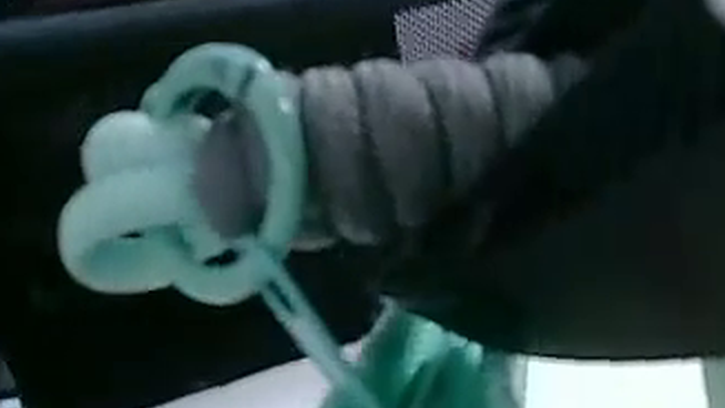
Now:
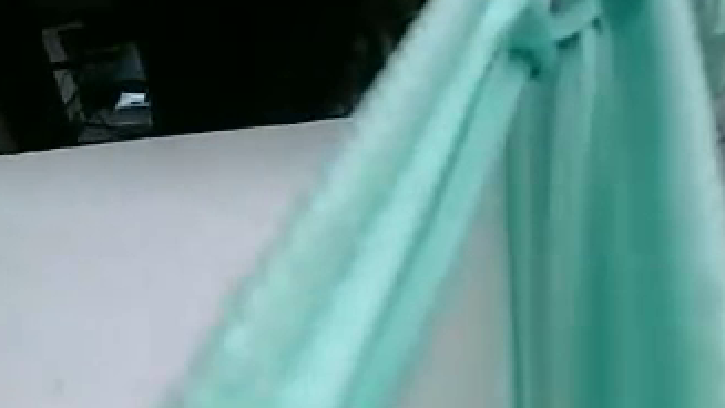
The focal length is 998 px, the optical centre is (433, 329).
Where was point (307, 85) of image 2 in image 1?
[174, 362]
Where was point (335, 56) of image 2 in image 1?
[196, 331]
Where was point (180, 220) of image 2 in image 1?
out of view
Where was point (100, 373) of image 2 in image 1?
out of view
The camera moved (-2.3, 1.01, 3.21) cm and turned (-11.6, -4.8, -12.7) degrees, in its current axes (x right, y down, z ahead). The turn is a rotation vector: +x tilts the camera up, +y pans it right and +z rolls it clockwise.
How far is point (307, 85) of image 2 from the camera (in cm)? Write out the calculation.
Same point in image 1: (174, 362)
Lens distortion: small
Without the rotation = (174, 362) rotated by (11.6, 4.8, 12.7) degrees = (279, 112)
Disparity in x = 279 - 307 = -28 px
Pixels from centre = 279 - 433 = -154 px
Depth = (focal length * move right - pixels from centre * move ahead) / disparity = (998 * (-2.3) - (-154) * 3.21) / (-28) = (-2295.4 - (-494.34)) / (-28) = -1801.06 / (-28) = 64.3 cm
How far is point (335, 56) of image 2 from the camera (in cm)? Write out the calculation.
Same point in image 1: (196, 331)
Lens distortion: small
Without the rotation = (196, 331) rotated by (11.6, 4.8, 12.7) degrees = (305, 85)
Disparity in x = 305 - 335 = -30 px
Pixels from centre = 305 - 433 = -128 px
Depth = (focal length * move right - pixels from centre * move ahead) / disparity = (998 * (-2.3) - (-128) * 3.21) / (-30) = (-2295.4 - (-410.88)) / (-30) = -1884.52 / (-30) = 62.8 cm
